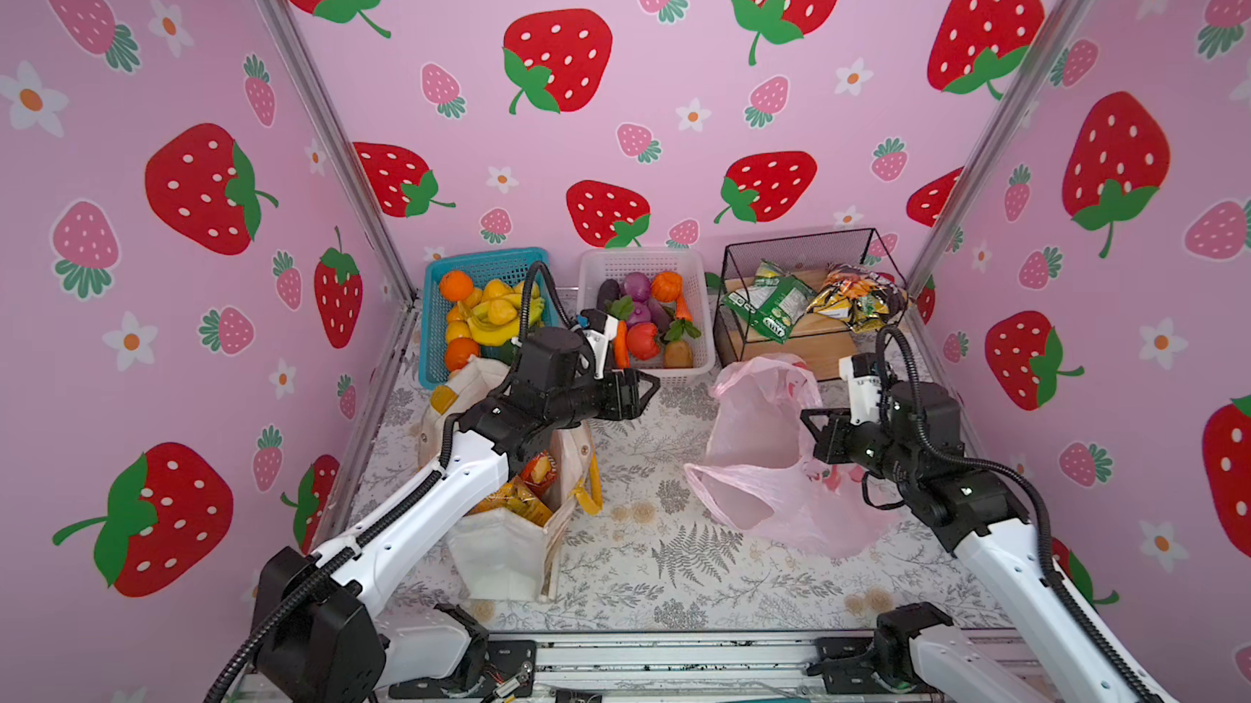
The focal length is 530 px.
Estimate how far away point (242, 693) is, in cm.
75.1
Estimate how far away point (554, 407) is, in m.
0.629
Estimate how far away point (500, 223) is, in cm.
114.1
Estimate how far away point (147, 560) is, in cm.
60.2
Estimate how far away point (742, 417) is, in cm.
94.5
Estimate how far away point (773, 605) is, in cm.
81.2
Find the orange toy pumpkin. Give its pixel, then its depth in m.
(667, 286), 1.167 m
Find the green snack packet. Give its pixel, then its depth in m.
(774, 304), 0.936 m
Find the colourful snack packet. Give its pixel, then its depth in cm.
(864, 299), 92.4 cm
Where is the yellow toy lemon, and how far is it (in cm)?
(501, 313), 109.5 cm
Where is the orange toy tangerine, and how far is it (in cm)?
(457, 286), 114.8 cm
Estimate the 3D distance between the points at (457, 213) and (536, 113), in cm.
29.2
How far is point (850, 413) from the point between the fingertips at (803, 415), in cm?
10.4
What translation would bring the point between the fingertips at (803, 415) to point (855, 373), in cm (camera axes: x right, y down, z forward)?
4.0, -6.6, -8.7
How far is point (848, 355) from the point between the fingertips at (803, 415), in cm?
12.2
